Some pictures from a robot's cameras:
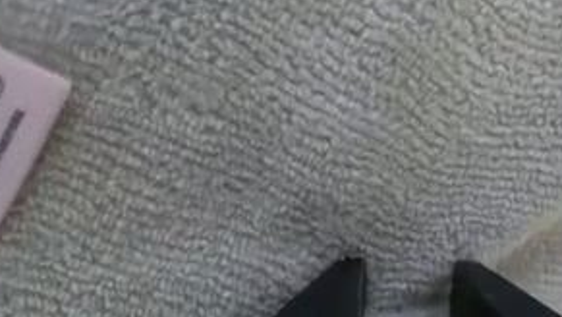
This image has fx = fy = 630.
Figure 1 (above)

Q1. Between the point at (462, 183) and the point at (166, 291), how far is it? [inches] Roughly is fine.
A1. About 2 inches apart.

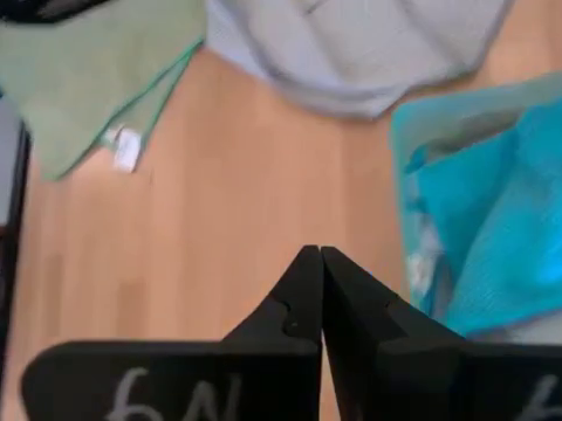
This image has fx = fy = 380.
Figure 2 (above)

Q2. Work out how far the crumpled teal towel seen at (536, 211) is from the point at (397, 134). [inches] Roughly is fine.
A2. I get 5 inches.

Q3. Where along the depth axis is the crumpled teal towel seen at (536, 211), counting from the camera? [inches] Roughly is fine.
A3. Depth: 10 inches.

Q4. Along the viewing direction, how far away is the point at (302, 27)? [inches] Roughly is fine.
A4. Close to 16 inches.

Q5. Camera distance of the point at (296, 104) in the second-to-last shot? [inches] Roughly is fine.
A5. 4 inches, roughly.

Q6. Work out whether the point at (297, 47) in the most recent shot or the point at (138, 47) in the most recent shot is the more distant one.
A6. Looks like the point at (138, 47) in the most recent shot.

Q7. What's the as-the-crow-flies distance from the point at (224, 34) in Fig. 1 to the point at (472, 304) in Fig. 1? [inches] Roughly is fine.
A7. Around 2 inches, point to point.

